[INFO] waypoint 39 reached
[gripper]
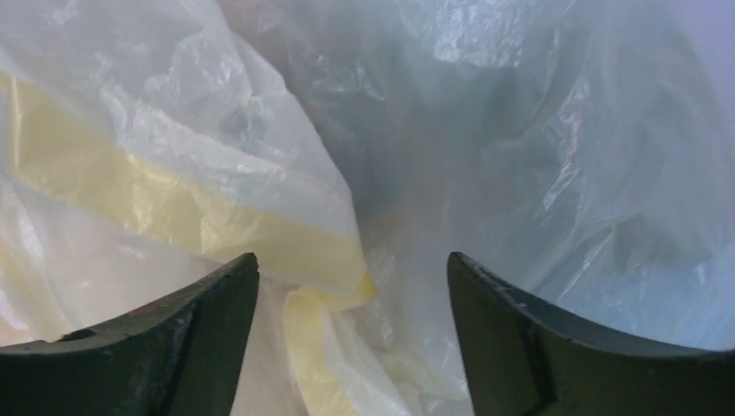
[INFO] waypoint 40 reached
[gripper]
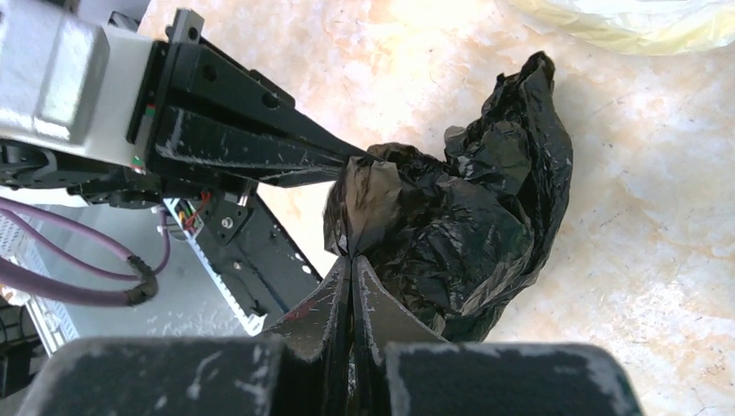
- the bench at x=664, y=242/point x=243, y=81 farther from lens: The bench at x=664, y=242
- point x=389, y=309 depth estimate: 3.6 inches
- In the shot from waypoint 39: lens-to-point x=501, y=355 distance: 3.7 inches
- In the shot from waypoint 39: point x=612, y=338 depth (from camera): 2.9 inches
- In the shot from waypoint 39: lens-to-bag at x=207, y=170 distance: 5.3 inches
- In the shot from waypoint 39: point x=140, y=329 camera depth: 3.0 inches
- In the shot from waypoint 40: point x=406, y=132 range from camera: 14.4 inches
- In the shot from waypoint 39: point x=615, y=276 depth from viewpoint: 7.0 inches
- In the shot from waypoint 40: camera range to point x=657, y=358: 11.1 inches
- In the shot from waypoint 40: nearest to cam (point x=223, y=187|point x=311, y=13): Point x=223, y=187
